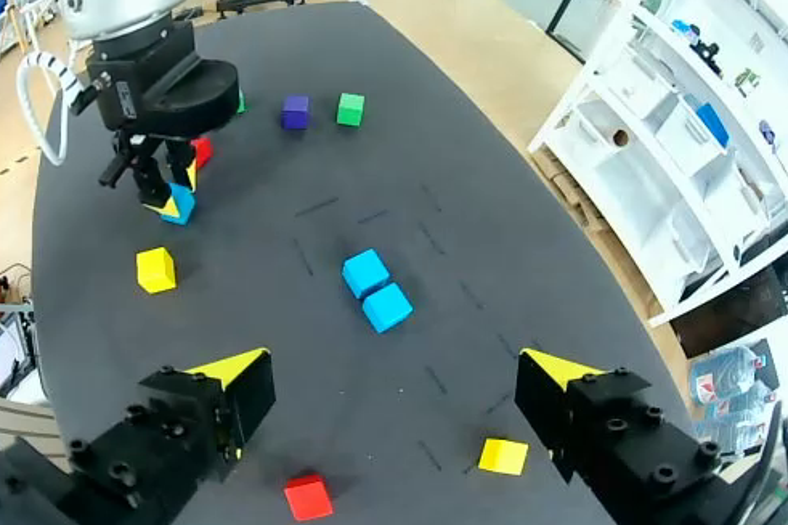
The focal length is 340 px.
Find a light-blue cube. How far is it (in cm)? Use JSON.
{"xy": [387, 307], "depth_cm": 28.7}
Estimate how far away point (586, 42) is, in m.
2.659
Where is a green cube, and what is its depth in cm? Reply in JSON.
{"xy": [352, 103], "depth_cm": 40.4}
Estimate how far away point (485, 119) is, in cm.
50.3
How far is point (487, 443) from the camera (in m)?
0.269
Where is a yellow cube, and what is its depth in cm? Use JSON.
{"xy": [504, 456], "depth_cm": 24.0}
